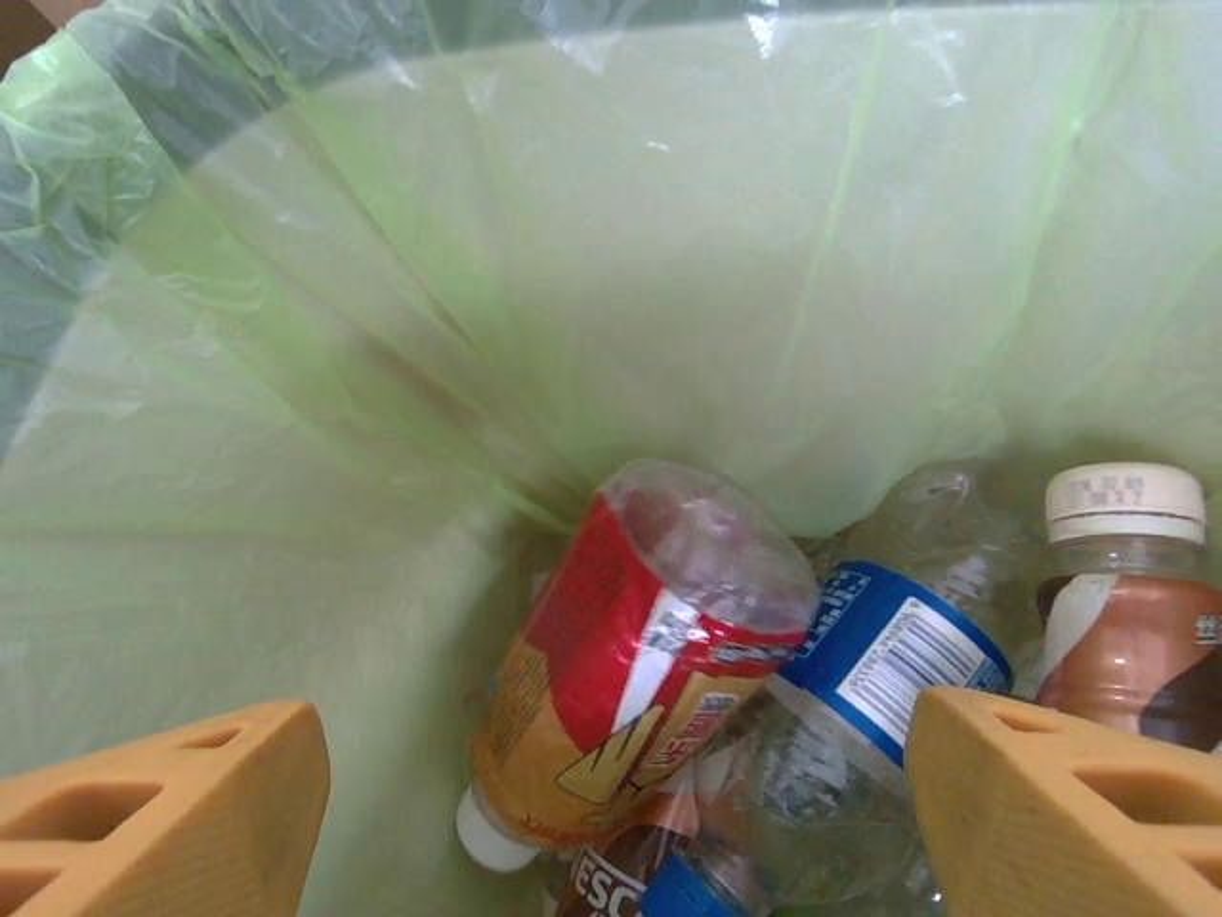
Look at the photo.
the red-labelled bottle tip-to-tip length (centimetres) = 12.2
the red-labelled bottle physical width (centimetres) = 5.6
viewer distance to the red-labelled bottle (centimetres) = 17.3
depth to the white cap (centimetres) = 17.2
